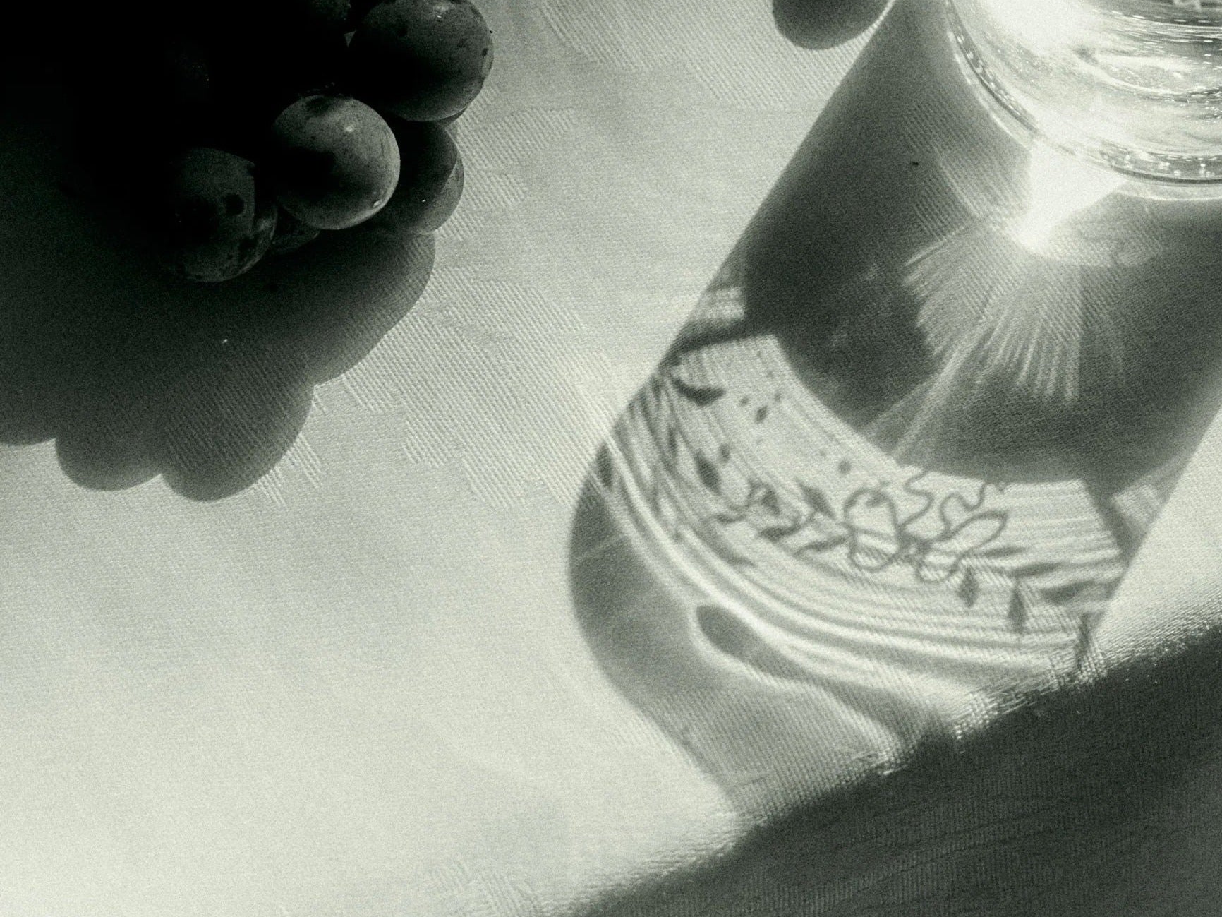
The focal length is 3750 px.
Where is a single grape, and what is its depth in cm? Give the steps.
Pixel: (420, 54)
Opposite edges: (346, 75), (489, 32)
Size in pixels = sqrt((489 - 346)^2 + (75 - 32)^2) = 149 px
Physical size ≈ 2.0 cm
Depth = focal length * physical size / size in pixels = 3750 * 2.0 / 149 = 50.3 cm
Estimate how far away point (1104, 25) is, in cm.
49.7
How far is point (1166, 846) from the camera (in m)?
0.49
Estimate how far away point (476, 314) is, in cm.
51.4
